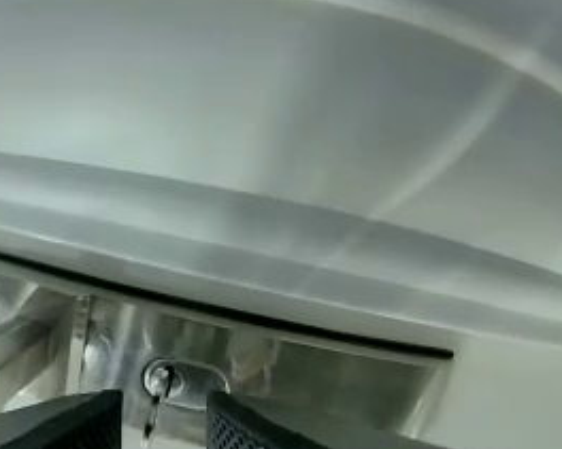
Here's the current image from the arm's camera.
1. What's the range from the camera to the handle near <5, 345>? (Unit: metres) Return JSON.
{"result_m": 0.085}
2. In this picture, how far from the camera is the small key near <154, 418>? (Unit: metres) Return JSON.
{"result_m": 0.126}
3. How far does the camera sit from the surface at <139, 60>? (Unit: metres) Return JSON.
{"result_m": 0.083}
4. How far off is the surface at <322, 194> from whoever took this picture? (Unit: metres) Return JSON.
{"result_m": 0.103}
